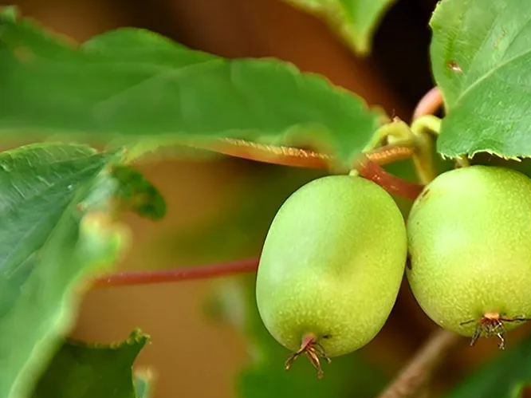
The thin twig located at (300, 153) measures 0.1 inches across.
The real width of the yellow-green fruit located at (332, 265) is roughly 0.8 inches.
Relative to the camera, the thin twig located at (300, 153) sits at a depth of 7.5 inches.
